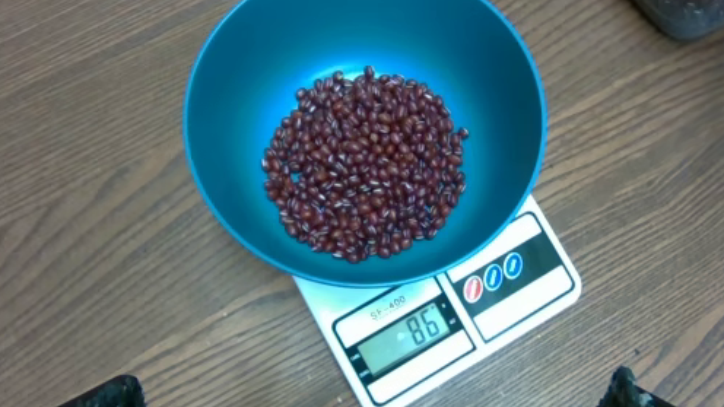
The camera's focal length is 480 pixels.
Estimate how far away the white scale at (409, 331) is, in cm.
29.2
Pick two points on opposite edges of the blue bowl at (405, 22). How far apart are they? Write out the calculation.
Real span ≈ 16.6 cm
Edges: (184, 129), (545, 129)
Span in pixels = 545 - 184 = 361 px
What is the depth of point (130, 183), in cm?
31.4
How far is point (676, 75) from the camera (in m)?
0.346
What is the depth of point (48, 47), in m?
0.339
